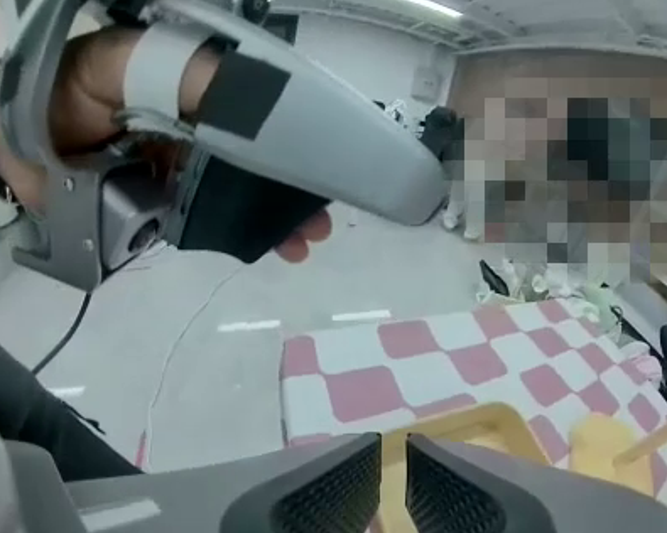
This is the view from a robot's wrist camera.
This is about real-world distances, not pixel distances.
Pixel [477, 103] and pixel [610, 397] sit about 16.1 feet from each other.
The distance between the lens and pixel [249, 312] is 4.2 feet.
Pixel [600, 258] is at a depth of 4.5 feet.
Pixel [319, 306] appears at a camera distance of 4.4 feet.
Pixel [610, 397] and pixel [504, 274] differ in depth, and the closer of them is pixel [610, 397].
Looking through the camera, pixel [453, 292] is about 4.9 feet away.
